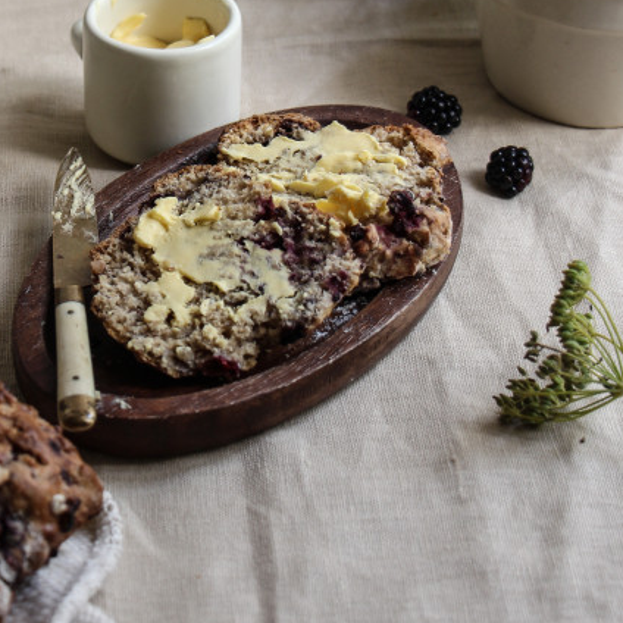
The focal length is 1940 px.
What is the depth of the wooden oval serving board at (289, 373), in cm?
63.6
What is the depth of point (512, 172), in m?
0.737
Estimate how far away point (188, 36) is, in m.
0.763
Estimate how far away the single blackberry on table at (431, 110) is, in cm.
77.0
